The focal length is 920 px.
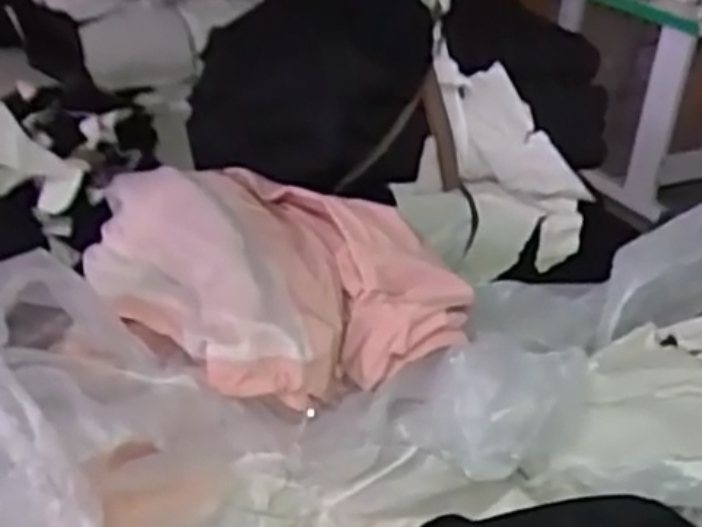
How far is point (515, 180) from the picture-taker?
1.038m

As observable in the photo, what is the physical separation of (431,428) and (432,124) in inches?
15.44

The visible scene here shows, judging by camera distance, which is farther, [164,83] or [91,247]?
[164,83]

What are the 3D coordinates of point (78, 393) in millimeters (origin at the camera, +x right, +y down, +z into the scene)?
(-198, 94, 684)

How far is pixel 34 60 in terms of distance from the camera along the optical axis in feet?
5.192

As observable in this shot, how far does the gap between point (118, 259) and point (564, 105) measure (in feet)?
1.690

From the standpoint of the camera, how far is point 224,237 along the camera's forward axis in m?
0.781

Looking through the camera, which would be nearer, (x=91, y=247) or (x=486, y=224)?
(x=91, y=247)

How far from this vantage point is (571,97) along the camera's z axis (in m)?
1.026

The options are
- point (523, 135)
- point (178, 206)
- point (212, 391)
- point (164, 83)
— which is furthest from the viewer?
point (164, 83)

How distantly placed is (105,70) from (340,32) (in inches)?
24.23

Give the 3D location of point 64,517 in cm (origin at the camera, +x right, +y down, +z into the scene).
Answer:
(-19.5, 17.3, 64.3)

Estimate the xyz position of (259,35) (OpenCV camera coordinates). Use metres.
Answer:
(-0.104, -0.258, 1.050)

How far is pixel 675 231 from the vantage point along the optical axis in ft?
3.011

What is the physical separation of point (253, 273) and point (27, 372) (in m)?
0.182

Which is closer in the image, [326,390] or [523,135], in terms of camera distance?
[326,390]

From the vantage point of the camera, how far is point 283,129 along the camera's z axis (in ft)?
3.457

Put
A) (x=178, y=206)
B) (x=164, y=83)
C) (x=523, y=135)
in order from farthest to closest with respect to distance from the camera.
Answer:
(x=164, y=83) → (x=523, y=135) → (x=178, y=206)

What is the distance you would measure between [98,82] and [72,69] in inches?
1.72

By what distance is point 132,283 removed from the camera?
84.3 centimetres

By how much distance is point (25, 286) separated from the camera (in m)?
0.729

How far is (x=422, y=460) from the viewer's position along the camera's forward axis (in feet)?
2.117

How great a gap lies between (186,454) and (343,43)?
0.504 metres
